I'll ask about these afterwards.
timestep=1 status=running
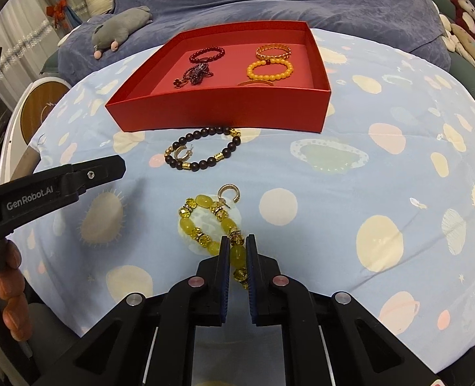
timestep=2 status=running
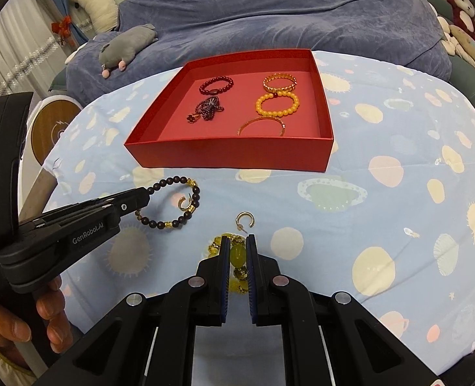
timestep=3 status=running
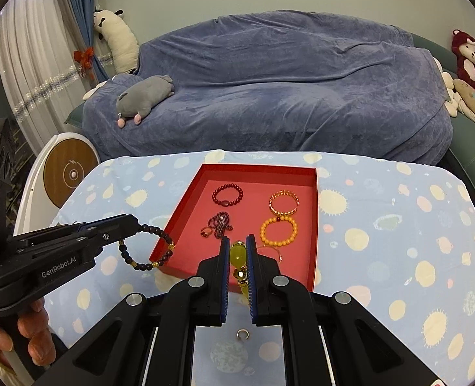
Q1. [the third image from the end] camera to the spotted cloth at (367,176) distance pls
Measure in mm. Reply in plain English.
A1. 149 mm from the camera.

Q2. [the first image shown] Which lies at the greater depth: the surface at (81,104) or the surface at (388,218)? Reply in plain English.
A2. The surface at (81,104) is more distant.

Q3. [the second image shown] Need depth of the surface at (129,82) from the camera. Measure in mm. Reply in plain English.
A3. The depth is 844 mm.

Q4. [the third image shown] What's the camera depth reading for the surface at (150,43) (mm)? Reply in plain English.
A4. Maybe 1201 mm.

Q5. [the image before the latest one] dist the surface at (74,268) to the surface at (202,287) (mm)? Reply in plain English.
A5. 273 mm

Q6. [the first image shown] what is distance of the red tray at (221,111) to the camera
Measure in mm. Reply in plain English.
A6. Approximately 178 mm.

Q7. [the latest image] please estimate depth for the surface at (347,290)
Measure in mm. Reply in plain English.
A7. It's roughly 242 mm from the lens.

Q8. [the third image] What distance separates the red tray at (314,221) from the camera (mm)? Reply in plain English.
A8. It's roughly 304 mm from the lens.

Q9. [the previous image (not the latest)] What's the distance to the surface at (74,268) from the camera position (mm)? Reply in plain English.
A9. Maybe 205 mm.

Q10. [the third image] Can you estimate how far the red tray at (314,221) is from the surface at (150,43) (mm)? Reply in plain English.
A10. About 1778 mm.

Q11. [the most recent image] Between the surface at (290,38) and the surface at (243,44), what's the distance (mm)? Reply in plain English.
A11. Approximately 299 mm.

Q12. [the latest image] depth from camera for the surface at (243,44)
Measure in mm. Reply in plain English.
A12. Maybe 1014 mm.

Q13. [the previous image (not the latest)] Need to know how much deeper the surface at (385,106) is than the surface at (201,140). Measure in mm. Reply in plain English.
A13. Something like 41 mm.

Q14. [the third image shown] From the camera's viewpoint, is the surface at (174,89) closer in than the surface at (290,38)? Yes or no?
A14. No

